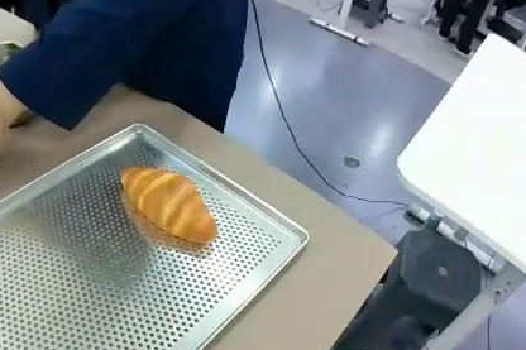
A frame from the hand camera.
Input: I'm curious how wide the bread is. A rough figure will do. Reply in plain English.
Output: Approximately 7 cm.
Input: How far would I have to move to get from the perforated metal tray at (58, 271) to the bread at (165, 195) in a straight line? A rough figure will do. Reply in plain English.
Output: It's about 15 cm.
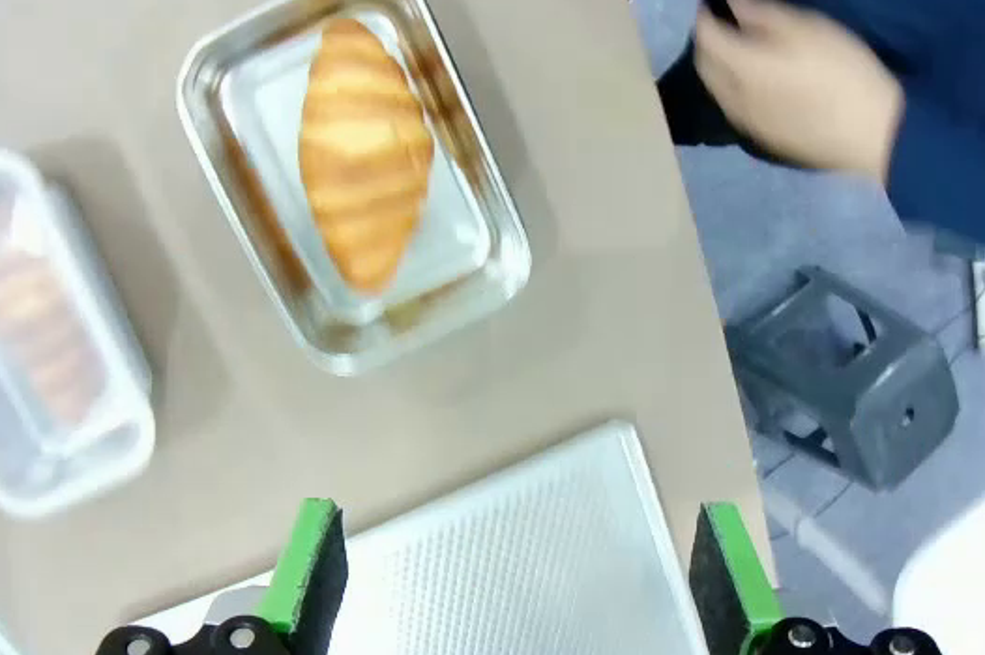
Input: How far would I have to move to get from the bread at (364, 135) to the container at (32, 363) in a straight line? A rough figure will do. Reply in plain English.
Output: It's about 23 cm.
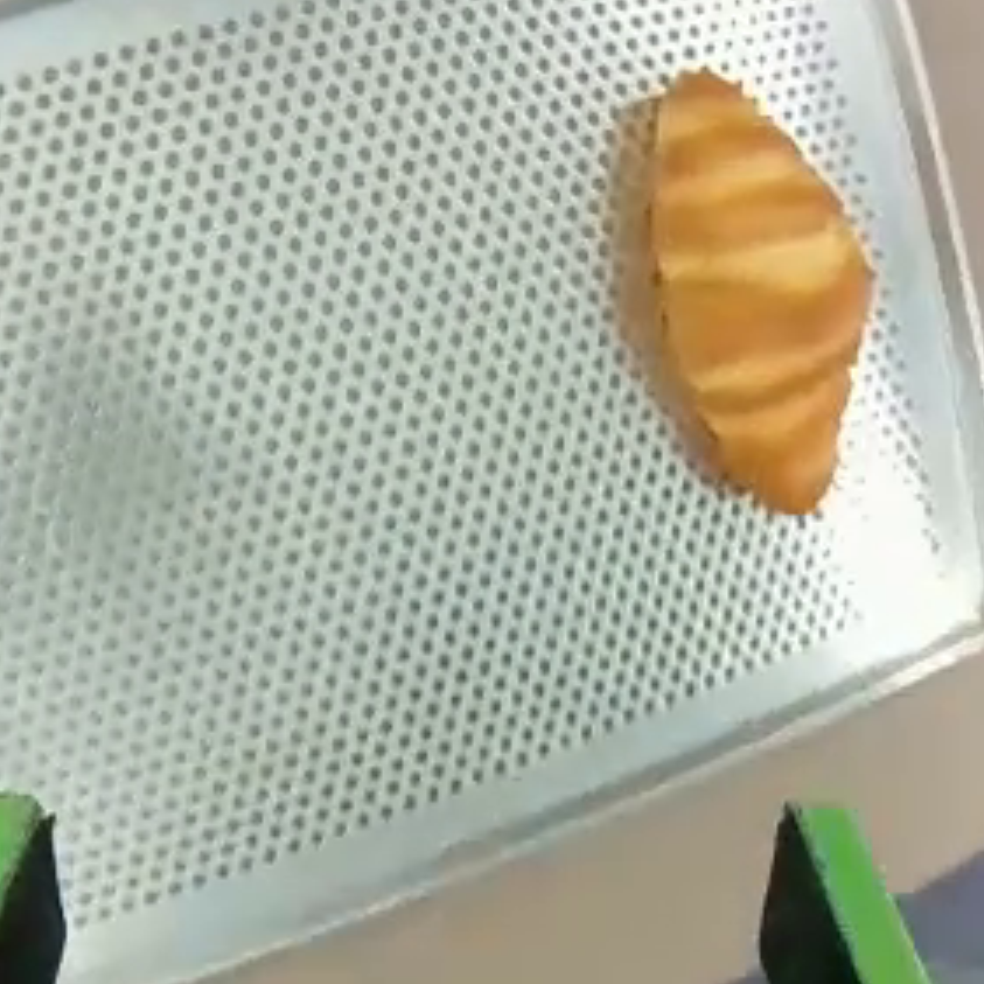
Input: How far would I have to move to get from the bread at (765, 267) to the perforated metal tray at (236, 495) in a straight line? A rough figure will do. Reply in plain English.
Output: It's about 17 cm.
